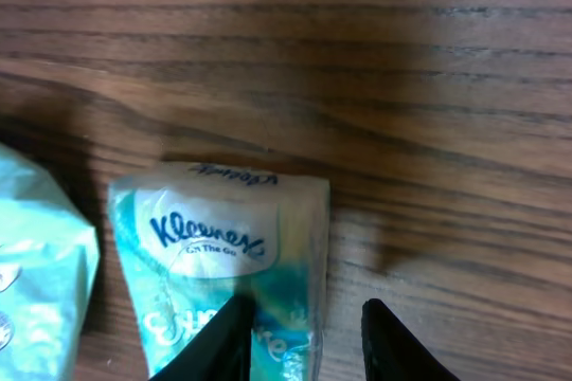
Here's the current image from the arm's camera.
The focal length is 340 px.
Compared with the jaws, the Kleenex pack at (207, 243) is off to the left.
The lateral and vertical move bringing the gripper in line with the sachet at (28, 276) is 90 millimetres to the left and 2 millimetres up.
